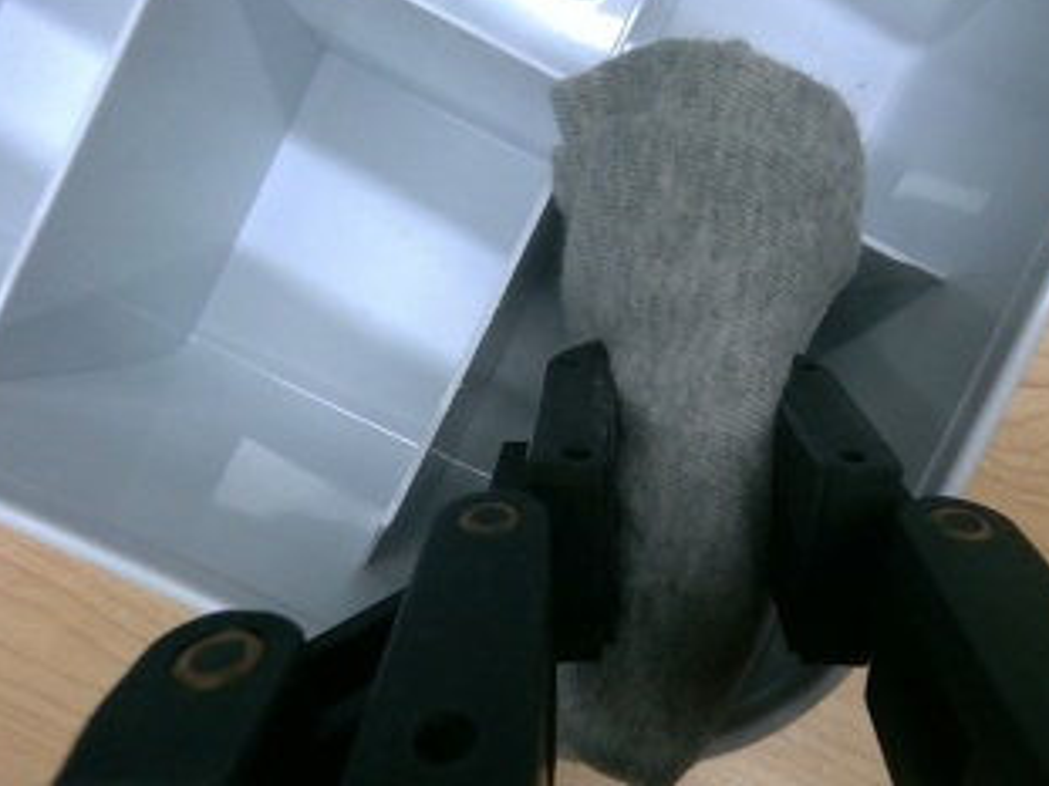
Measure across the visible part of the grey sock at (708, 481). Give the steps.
Actual size ≈ 8.2 cm
Edge pixels: (708, 42), (708, 737)
Size in the image = 737 - 42 = 695 px
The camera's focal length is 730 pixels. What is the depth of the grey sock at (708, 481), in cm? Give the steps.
Depth = focal length * actual size / size in the image = 730 * 8.2 / 695 = 8.6 cm
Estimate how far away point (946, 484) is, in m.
0.079
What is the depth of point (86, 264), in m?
0.113
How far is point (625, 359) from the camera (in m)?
0.091
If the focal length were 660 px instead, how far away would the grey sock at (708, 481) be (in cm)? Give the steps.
Depth = focal length * actual size / size in the image = 660 * 8.2 / 695 = 7.8 cm
